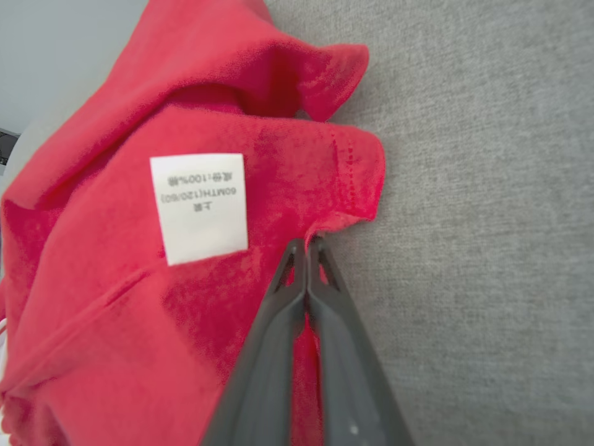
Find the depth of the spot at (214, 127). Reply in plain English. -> The depth of the spot at (214, 127) is 0.095 meters.
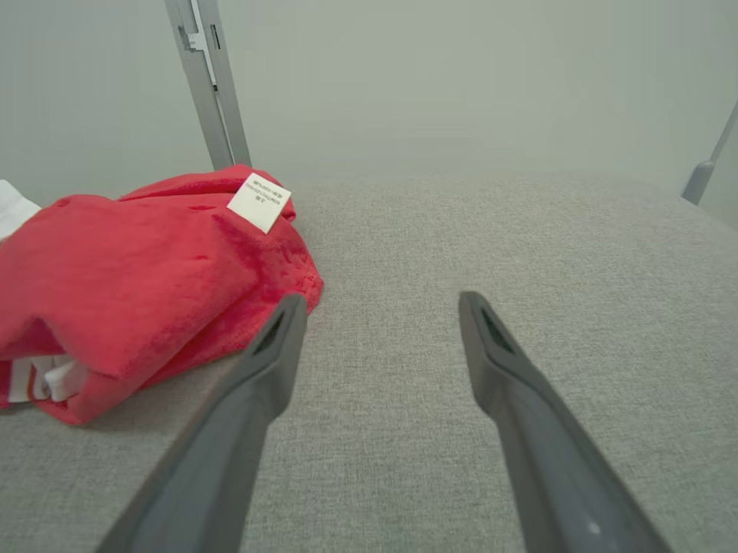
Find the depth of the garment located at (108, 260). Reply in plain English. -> The depth of the garment located at (108, 260) is 0.173 meters.
